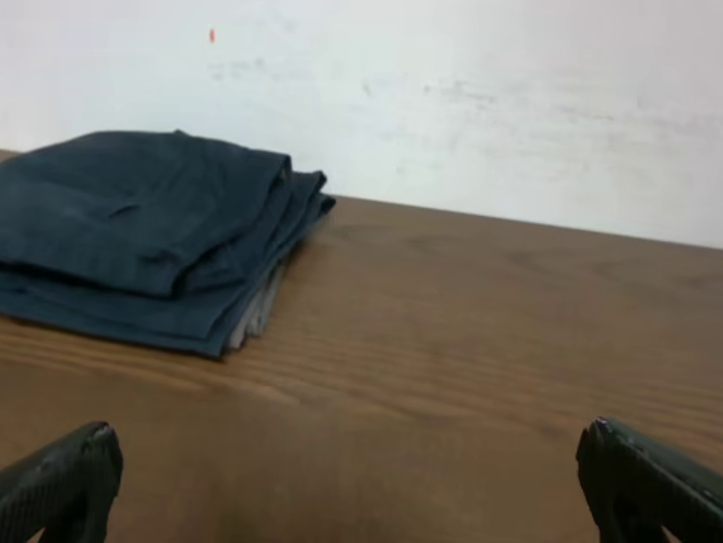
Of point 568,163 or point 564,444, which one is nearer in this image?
point 564,444

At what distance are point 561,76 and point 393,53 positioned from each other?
0.180 meters

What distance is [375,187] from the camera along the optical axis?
23.66 inches

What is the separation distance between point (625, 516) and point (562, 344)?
35.1 cm

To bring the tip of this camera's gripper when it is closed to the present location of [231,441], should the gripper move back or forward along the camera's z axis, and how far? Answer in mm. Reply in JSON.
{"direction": "forward", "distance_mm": 190}

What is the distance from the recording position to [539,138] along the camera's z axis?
55.9 cm

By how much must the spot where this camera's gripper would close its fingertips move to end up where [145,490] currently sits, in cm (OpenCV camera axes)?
(-11.0, 8.0, 15.6)

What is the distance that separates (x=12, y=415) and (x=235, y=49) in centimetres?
41.3

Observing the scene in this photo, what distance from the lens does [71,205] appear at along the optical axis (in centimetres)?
38.3

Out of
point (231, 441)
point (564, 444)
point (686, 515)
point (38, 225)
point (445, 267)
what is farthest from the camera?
point (445, 267)

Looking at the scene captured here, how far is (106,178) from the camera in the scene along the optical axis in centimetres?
43.9

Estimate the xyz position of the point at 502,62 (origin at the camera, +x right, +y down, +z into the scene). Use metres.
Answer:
(0.149, -0.221, 0.519)

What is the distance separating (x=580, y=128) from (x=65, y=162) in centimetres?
53.4

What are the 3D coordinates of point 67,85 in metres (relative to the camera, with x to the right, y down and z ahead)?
(-0.340, -0.215, 0.554)

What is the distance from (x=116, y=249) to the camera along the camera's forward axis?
0.344 metres

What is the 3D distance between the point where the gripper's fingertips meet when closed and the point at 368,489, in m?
0.196

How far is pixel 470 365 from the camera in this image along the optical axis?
372 millimetres

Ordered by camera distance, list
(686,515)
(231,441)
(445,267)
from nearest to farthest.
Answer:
(686,515)
(231,441)
(445,267)

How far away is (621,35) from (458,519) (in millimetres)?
492

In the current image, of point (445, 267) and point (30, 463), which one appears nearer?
point (30, 463)

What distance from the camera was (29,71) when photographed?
0.548 m

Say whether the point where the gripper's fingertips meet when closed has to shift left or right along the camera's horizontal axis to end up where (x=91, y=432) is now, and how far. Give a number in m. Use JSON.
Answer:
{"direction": "left", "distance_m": 0.045}

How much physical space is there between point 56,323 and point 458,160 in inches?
17.34

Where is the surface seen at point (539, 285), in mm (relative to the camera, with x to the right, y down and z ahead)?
(177, 14, 488)

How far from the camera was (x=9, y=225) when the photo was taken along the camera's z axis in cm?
35.4

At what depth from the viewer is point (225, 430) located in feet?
0.955

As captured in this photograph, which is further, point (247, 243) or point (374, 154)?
point (374, 154)
